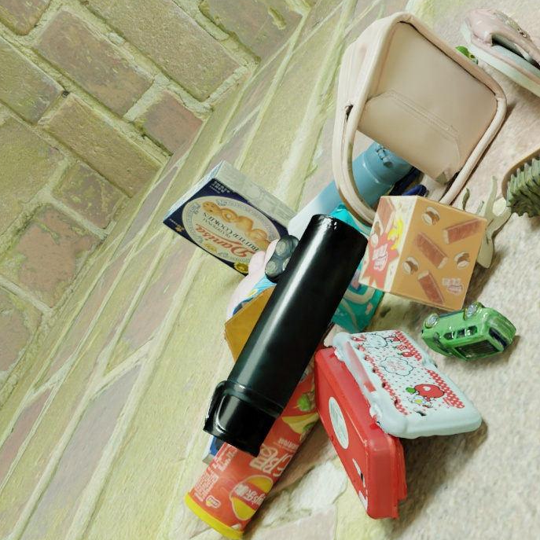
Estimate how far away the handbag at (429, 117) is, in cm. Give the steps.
Opposite edges: (370, 25), (370, 224)
Real size across the line of sight ≈ 23.2 cm
Size in the image = 224 - 25 = 199 px
Focal length ≈ 720 px
Distance = focal length * real size / size in the image = 720 * 23.2 / 199 = 83.9 cm
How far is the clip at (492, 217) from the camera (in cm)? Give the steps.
Opposite edges: (464, 189), (489, 267)
Real size across the line of sight ≈ 8.1 cm
Size in the image = sqrt((489 - 464)^2 + (267 - 189)^2) = 82 px
Distance = focal length * real size / size in the image = 720 * 8.1 / 82 = 71.1 cm
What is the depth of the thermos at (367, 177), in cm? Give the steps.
Opposite edges: (298, 238), (390, 152)
Real size across the line of sight ≈ 17.5 cm
Size in the image = sqrt((390 - 298)^2 + (238 - 152)^2) = 126 px
Distance = focal length * real size / size in the image = 720 * 17.5 / 126 = 100.0 cm
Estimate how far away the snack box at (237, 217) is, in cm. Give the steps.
Opposite edges: (187, 192), (265, 248)
Real size across the line of sight ≈ 15.9 cm
Size in the image = sqrt((265 - 187)^2 + (248 - 192)^2) = 96 px
Distance = focal length * real size / size in the image = 720 * 15.9 / 96 = 119.2 cm
